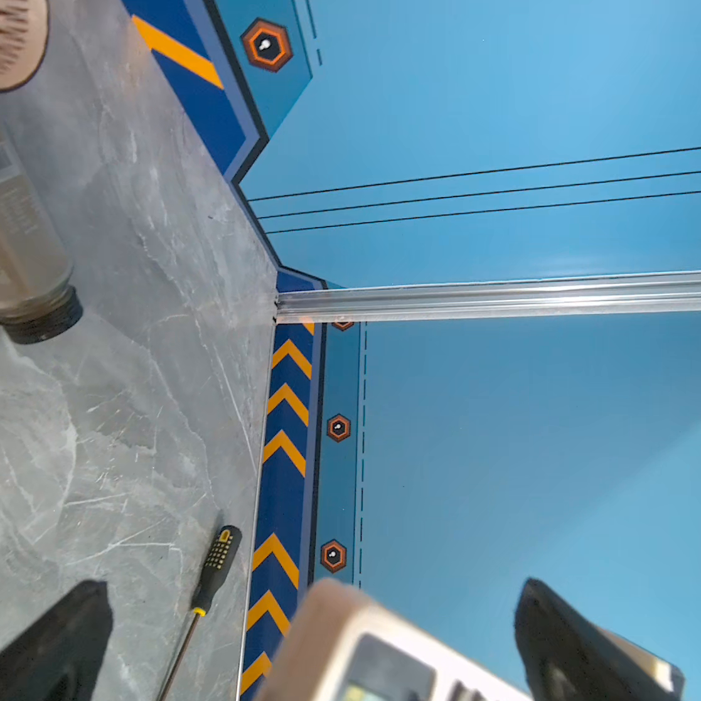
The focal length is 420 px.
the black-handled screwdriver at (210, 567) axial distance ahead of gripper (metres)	0.269
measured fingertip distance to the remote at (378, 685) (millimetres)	21
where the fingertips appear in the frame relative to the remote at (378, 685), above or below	above
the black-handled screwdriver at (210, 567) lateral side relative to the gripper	left
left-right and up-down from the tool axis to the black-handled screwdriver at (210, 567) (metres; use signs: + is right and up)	[-0.111, -0.316]
